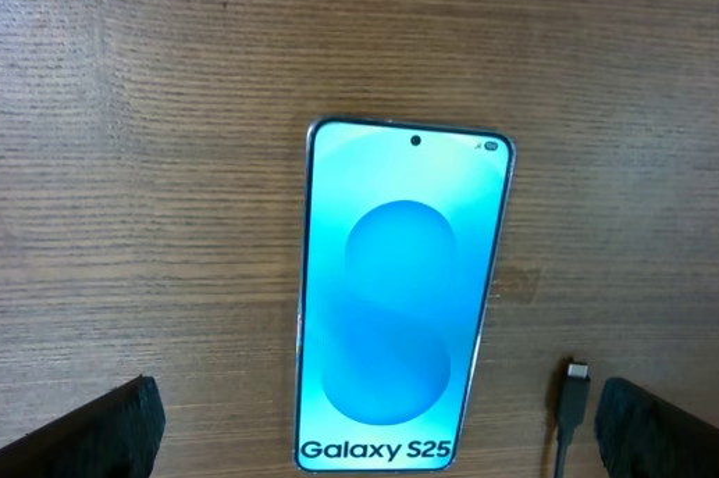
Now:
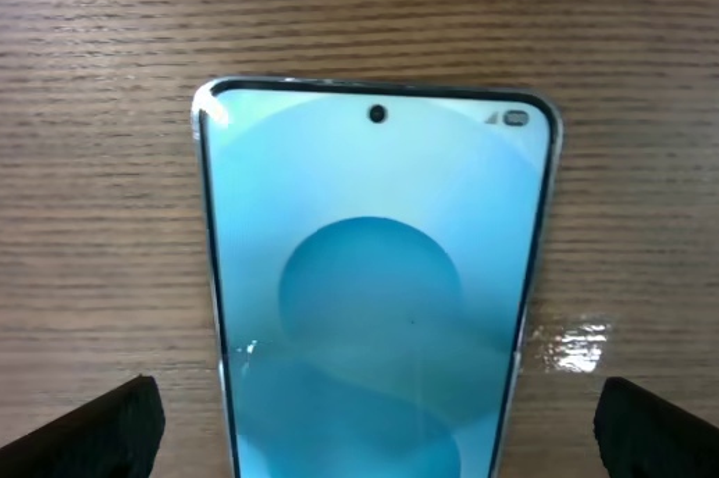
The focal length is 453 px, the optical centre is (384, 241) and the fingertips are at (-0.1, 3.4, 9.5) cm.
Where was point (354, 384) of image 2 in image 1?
[387, 311]
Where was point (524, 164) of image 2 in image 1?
[495, 173]
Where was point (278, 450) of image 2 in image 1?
[332, 358]
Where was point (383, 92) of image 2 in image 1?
[419, 128]
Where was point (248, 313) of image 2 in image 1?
[324, 264]
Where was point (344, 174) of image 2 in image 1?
[393, 175]
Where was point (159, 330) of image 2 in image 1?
[252, 278]
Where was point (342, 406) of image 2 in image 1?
[378, 327]
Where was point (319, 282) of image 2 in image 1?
[372, 242]
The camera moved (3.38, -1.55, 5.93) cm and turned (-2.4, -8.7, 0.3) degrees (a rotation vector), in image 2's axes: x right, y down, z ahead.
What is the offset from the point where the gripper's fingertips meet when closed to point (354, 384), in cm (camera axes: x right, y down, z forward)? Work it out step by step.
In image 1: (387, 311)
Lens distortion: small
Corrected for the turn = (387, 311) rotated by (2.4, 8.7, -0.3) degrees = (457, 292)
Disparity in x = 457 - 354 = 103 px
Pixels from centre = 457 - 384 = 73 px
Depth = (focal length * move right - pixels from centre * move ahead) / disparity = (453 * 3.38 - 73 * 5.93) / 103 = (1531.14 - 432.89) / 103 = 1098.25 / 103 = 10.7 cm
Right of the camera = (x - centre x) * depth / focal length = (354 - 384) * 10.7 / 453 = -0.7 cm
Down from the camera = (y - centre y) * depth / focal length = (384 - 241) * 10.7 / 453 = 3.4 cm
From the fingertips = (right, down, depth) - fingertips = (-0.7, 3.4, 10.7) - (-0.1, 3.4, 9.5) = (-0.6, 0.0, 1.2) cm
Between the fingers? maybe
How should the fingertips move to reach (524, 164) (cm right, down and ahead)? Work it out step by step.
In image 1: (495, 173)
Lens distortion: small
Corrected for the turn = (495, 173) rotated by (2.4, 8.7, -0.3) degrees = (572, 149)
Disparity in x = 572 - 524 = 48 px
Pixels from centre = 572 - 384 = 188 px
Depth = (focal length * move right - pixels from centre * move ahead) / disparity = (453 * 3.38 - 188 * 5.93) / 48 = (1531.14 - 1114.84) / 48 = 416.3 / 48 = 8.7 cm
Right of the camera = (x - centre x) * depth / focal length = (524 - 384) * 8.7 / 453 = 2.7 cm
Down from the camera = (y - centre y) * depth / focal length = (164 - 241) * 8.7 / 453 = -1.5 cm
From the fingertips = (right, down, depth) - fingertips = (2.7, -1.5, 8.7) - (-0.1, 3.4, 9.5) = (2.8, -4.9, -0.8) cm
Between the fingers? no
